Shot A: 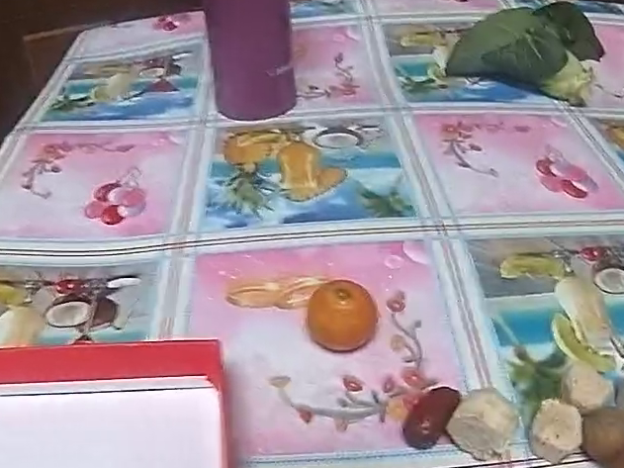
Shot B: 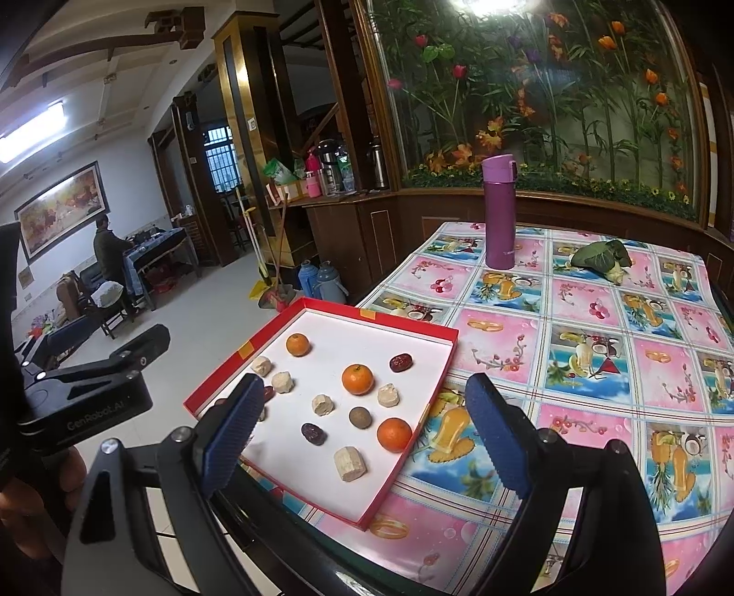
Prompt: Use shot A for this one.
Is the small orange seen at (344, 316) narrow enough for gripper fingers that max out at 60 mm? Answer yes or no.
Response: yes

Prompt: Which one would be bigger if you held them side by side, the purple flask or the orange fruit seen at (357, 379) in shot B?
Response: purple flask

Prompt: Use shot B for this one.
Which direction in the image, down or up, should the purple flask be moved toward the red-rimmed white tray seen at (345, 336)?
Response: down

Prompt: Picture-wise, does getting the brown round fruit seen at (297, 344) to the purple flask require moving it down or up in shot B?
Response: up

